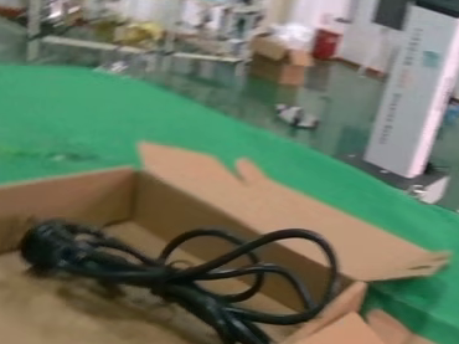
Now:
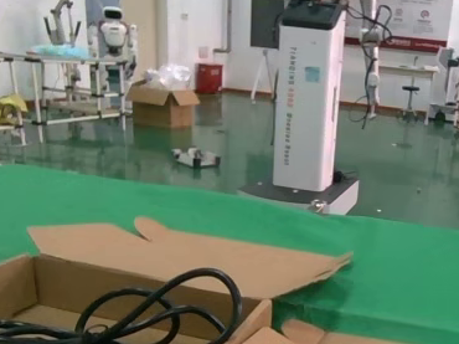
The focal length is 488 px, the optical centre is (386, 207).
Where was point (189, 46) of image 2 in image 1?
[314, 10]
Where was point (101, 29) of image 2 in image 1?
out of view
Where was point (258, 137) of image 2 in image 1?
[358, 111]
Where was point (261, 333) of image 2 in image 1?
[348, 318]
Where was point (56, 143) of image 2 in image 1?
[176, 74]
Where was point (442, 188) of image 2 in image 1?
out of view
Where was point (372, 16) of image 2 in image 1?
out of view
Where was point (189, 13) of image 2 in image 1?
out of view
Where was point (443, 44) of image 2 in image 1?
out of view
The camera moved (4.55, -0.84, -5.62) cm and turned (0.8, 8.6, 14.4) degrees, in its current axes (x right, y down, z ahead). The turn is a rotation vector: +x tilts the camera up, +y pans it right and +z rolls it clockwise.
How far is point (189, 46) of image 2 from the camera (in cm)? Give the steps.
In image 1: (314, 10)
Lens distortion: small
Corrected for the turn = (314, 10) rotated by (-0.8, -8.6, -14.4) degrees = (190, 44)
Shift in y = 44 - 46 = -2 px, too small to triangulate
Estimated depth: about 663.0 cm
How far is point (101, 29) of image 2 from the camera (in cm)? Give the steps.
In image 1: out of view, so can't triangulate
Estimated depth: about 497.4 cm
